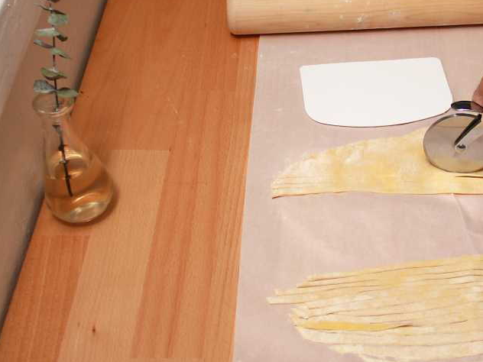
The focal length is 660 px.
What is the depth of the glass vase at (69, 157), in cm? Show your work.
Endpoints: (68, 97), (83, 224)
True span ≈ 14.6 cm
Span in pixels = √((83 − 68)² + (224 − 97)²) = 128 px
Distance = focal length × true span ÷ span in pixels = 660 × 14.6 ÷ 128 = 75.3 cm
